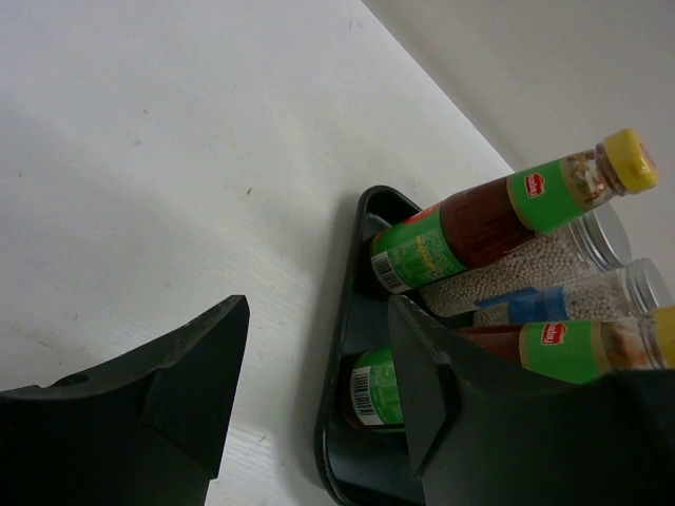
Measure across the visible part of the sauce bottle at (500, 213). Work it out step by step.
True size ≈ 4.2 cm
Endpoints: (488, 183), (514, 247)
Apparent size = sqrt((514 - 488)^2 + (247 - 183)^2) = 69 px
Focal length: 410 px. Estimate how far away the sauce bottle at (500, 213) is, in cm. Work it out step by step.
Distance = focal length * true size / apparent size = 410 * 4.2 / 69 = 25.0 cm
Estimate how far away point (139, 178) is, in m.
0.23
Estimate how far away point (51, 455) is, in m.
0.05
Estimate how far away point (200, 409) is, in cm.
10.1
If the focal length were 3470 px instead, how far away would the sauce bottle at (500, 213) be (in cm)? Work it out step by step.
Distance = focal length * true size / apparent size = 3470 * 4.2 / 69 = 211.2 cm
